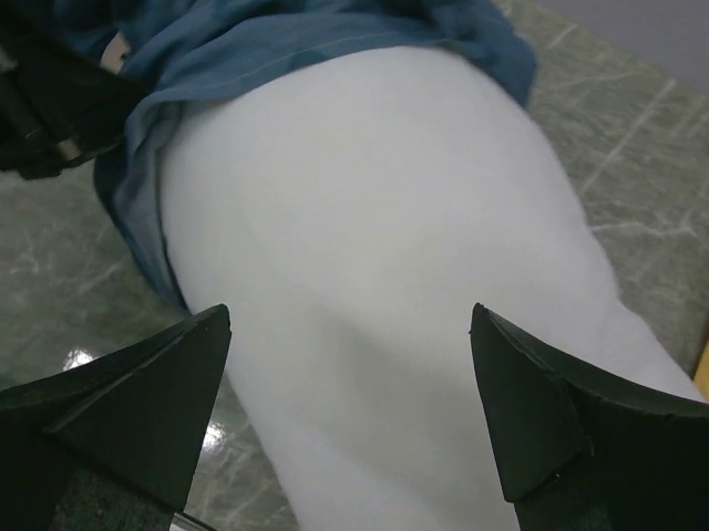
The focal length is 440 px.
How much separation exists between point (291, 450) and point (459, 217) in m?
0.167

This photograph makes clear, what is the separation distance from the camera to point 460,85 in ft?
0.905

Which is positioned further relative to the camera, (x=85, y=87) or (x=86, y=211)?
(x=86, y=211)

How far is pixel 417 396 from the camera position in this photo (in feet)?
0.755

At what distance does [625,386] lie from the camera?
0.082m

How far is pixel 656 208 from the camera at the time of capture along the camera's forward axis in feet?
1.695

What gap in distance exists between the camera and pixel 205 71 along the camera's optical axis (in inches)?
9.90

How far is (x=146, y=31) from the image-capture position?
28.1 cm

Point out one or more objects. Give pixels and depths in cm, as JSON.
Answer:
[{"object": "bunched pillowcase", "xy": [277, 44], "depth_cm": 25.1}, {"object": "bare pillow", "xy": [377, 221], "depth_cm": 24.2}]

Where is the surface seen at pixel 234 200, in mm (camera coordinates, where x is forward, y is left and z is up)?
(249, 74, 36)

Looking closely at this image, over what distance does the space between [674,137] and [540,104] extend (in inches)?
7.13

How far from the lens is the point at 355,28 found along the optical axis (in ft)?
0.862

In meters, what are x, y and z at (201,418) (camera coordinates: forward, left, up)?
(0.125, 0.047, -0.045)

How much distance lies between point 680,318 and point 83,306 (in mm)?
629

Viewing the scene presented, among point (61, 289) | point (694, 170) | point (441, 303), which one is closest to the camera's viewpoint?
point (441, 303)

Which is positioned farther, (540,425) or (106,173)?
(106,173)

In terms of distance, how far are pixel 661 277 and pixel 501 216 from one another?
362 mm

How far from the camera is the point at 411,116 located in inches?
10.27
